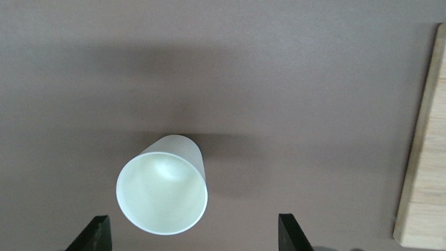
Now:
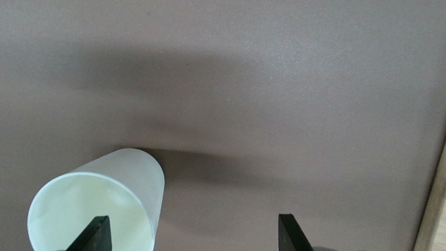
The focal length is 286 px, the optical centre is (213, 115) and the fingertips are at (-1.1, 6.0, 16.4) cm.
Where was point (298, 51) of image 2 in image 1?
[299, 47]
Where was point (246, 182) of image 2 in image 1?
[267, 154]
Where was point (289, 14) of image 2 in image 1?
[290, 19]
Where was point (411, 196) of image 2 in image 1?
[396, 152]
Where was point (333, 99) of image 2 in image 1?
[329, 82]
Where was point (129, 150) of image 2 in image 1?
[174, 136]
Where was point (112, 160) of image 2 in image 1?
[166, 144]
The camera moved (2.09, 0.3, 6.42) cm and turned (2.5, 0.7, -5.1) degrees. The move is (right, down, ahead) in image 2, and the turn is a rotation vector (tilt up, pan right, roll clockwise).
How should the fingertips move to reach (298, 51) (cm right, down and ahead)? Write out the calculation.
Match in image 1: (299, 47)
Lens distortion: small
Corrected for the turn = (299, 47) rotated by (-2.5, -0.7, 5.1) degrees = (300, 68)
Shift in y = 68 - 51 = 17 px
Pixels from centre = 68 - 115 = -47 px
Depth = (focal length * move down - pixels from centre * move ahead) / shift = (286 * 0.3 - (-47) * 6.42) / 17 = (85.8 - (-301.74)) / 17 = 387.54 / 17 = 22.8 cm
Right of the camera = (x - centre x) * depth / focal length = (298 - 213) * 22.8 / 286 = 6.8 cm
Down from the camera = (y - centre y) * depth / focal length = (51 - 115) * 22.8 / 286 = -5.1 cm
Offset = (right, down, depth) - fingertips = (6.8, -5.1, 22.8) - (-1.1, 6.0, 16.4) = (7.9, -11.1, 6.4) cm
Would the fingertips close on that exact spot? no
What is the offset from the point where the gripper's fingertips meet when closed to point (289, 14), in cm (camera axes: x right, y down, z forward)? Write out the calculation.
Match in image 1: (290, 19)
Lens distortion: small
Corrected for the turn = (290, 19) rotated by (-2.5, -0.7, 5.1) degrees = (293, 40)
Shift in y = 40 - 14 = 26 px
Pixels from centre = 40 - 115 = -75 px
Depth = (focal length * move down - pixels from centre * move ahead) / shift = (286 * 0.3 - (-75) * 6.42) / 26 = (85.8 - (-481.5)) / 26 = 567.3 / 26 = 21.8 cm
Right of the camera = (x - centre x) * depth / focal length = (289 - 213) * 21.8 / 286 = 5.8 cm
Down from the camera = (y - centre y) * depth / focal length = (14 - 115) * 21.8 / 286 = -7.7 cm
Offset = (right, down, depth) - fingertips = (5.8, -7.7, 21.8) - (-1.1, 6.0, 16.4) = (6.9, -13.7, 5.4) cm
Would the fingertips close on that exact spot? no
